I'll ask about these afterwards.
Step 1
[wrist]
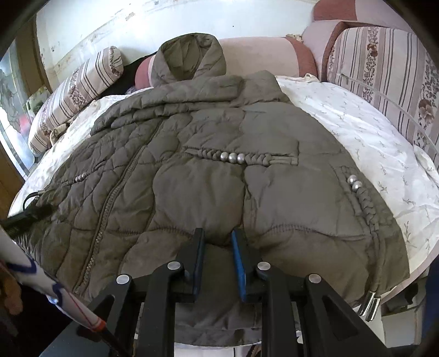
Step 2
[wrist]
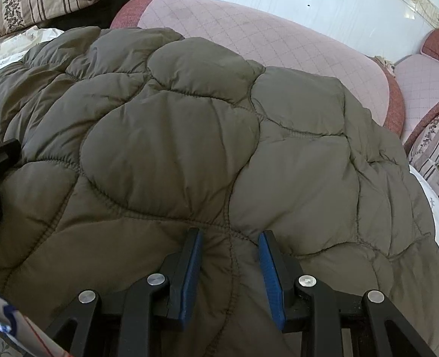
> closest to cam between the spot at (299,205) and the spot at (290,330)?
spot at (290,330)
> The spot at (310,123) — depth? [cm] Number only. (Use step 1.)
19.8
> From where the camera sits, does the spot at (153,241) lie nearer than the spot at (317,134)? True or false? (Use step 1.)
true
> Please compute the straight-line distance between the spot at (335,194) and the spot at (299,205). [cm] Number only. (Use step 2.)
2.9
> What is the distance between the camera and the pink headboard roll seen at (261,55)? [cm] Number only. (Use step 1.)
49.2
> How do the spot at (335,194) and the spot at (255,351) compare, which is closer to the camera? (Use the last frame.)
spot at (255,351)
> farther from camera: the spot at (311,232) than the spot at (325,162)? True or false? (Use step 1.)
false
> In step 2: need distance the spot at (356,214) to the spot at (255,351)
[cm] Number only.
11.2
